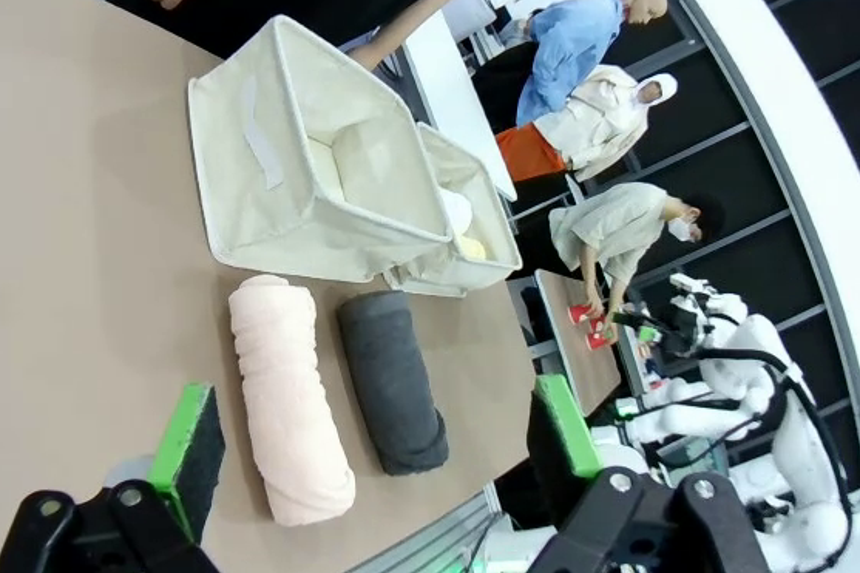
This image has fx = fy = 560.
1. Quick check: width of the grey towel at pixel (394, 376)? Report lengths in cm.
The physical width of the grey towel at pixel (394, 376) comes out to 8.2 cm.
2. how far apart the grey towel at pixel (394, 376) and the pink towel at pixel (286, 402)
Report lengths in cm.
The actual distance between the grey towel at pixel (394, 376) and the pink towel at pixel (286, 402) is close to 17.7 cm.
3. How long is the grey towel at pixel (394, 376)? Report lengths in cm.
At full length, the grey towel at pixel (394, 376) measures close to 20.1 cm.
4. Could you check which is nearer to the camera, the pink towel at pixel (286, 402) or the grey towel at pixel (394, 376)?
Between the pink towel at pixel (286, 402) and the grey towel at pixel (394, 376), the one more in the foreground is the pink towel.
